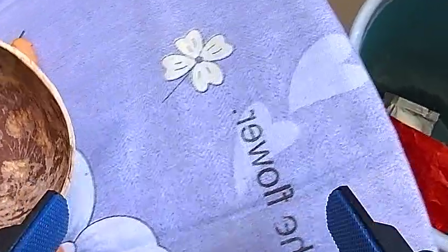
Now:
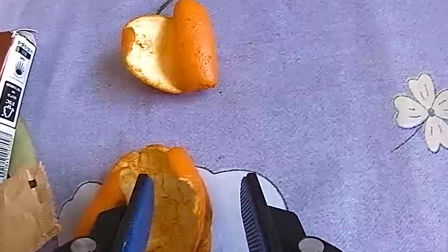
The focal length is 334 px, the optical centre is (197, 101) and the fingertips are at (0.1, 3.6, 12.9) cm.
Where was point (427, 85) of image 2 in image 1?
[195, 38]
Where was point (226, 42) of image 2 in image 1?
[48, 62]
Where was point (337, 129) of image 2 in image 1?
[118, 99]
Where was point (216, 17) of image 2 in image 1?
[43, 46]
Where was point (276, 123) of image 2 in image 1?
[78, 108]
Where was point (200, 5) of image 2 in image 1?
[29, 41]
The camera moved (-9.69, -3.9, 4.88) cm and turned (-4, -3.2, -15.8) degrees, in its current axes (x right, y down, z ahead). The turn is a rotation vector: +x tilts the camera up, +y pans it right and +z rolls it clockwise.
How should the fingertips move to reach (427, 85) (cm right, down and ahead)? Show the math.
Match in image 1: (195, 38)
Lens distortion: too large to triangulate
Depth by eye ≈ 14.1 cm
Right of the camera ≈ 11.7 cm
Down from the camera ≈ -0.8 cm
Offset = (right, down, depth) − fingertips = (11.7, -0.8, 14.1) − (0.1, 3.6, 12.9) = (11.6, -4.4, 1.2) cm
Between the fingers? no
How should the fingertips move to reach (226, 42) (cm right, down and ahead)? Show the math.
Match in image 1: (48, 62)
Lens distortion: too large to triangulate
Depth by eye ≈ 17.8 cm
Right of the camera = (x − centre x) × depth / focal length = (226 − 197) × 17.8 / 334 = 1.5 cm
Down from the camera = (y − centre y) × depth / focal length = (42 − 101) × 17.8 / 334 = -3.1 cm
Offset = (right, down, depth) − fingertips = (1.5, -3.1, 17.8) − (0.1, 3.6, 12.9) = (1.4, -6.7, 4.9) cm
Between the fingers? no
